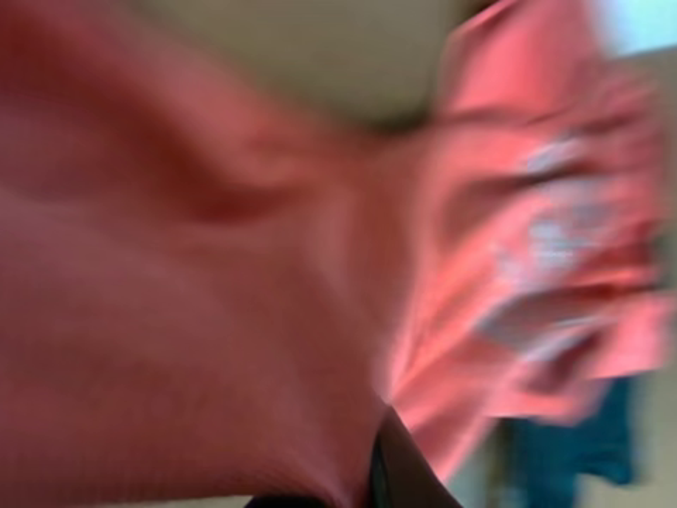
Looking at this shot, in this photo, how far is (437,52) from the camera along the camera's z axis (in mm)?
296

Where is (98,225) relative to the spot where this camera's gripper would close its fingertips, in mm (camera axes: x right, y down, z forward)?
(-83, -44, 62)

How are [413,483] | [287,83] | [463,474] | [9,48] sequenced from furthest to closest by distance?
1. [463,474]
2. [287,83]
3. [9,48]
4. [413,483]

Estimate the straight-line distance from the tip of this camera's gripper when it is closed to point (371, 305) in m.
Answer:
0.123

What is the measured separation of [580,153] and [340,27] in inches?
11.62

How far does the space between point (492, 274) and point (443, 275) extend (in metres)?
0.067

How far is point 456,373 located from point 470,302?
0.164ft

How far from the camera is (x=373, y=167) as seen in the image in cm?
24.1

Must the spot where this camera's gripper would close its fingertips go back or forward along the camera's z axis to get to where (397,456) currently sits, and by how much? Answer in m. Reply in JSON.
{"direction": "back", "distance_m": 0.029}

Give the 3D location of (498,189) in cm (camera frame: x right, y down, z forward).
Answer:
(12.0, -4.8, 33.9)

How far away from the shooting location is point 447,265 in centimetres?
29.5

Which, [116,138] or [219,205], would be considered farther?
[219,205]

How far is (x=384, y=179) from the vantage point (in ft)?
0.797

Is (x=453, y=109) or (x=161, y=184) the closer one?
(x=161, y=184)

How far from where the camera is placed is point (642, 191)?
0.506 metres

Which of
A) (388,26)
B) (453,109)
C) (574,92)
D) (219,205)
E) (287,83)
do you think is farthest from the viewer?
(574,92)

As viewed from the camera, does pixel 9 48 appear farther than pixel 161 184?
No

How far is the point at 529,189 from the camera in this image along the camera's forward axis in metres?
0.368

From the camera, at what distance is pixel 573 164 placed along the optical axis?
41.0 centimetres

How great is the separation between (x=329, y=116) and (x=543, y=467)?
40.8cm

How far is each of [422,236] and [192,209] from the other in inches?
5.27

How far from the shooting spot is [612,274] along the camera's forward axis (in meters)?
0.468

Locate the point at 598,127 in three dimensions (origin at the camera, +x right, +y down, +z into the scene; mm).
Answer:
(257, -125, 443)

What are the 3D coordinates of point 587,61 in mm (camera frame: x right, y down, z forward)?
(234, -181, 421)

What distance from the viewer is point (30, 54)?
14.3 centimetres

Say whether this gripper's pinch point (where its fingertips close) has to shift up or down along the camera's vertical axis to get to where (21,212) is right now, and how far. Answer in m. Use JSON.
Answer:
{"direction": "up", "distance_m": 0.047}

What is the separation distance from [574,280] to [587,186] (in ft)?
0.292
